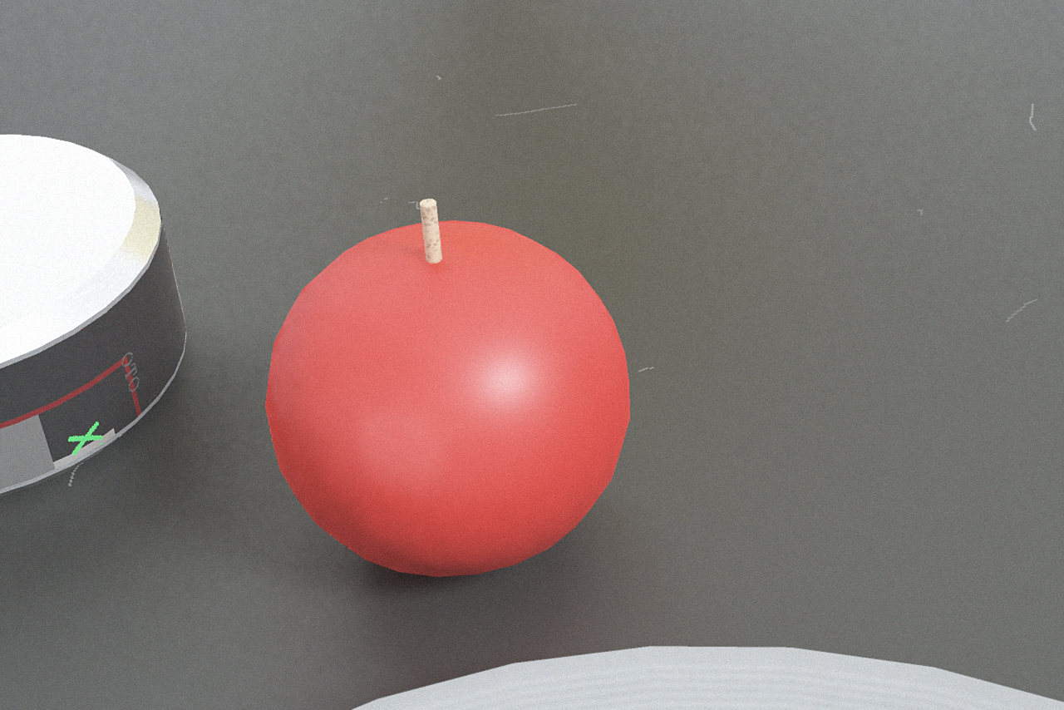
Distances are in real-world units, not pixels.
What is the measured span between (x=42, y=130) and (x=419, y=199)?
10.8 centimetres

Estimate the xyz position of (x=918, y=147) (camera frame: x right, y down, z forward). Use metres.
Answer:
(0.092, -0.049, 0.370)

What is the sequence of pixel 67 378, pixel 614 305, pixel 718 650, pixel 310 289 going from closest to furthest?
pixel 718 650, pixel 310 289, pixel 67 378, pixel 614 305

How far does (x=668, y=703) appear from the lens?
0.216 meters

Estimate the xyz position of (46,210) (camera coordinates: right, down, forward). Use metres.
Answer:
(-0.093, -0.028, 0.300)

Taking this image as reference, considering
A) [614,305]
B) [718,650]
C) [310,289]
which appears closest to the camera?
[718,650]

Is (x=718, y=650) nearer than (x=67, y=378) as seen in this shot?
Yes

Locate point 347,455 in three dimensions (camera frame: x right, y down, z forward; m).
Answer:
(-0.028, 0.015, 0.234)

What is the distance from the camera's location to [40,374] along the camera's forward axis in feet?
0.898

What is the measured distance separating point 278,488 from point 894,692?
121 millimetres

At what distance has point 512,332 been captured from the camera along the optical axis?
0.234 meters

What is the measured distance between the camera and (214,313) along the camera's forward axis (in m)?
0.331

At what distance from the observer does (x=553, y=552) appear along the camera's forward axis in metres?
0.268

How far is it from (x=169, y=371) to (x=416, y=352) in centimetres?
9.1

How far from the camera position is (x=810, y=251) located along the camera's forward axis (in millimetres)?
337

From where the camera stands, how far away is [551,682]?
0.218 meters

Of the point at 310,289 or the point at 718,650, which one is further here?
the point at 310,289

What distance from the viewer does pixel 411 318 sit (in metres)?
0.234

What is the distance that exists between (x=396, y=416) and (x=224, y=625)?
0.181 feet

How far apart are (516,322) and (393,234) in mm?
30

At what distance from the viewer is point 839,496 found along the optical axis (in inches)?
10.84
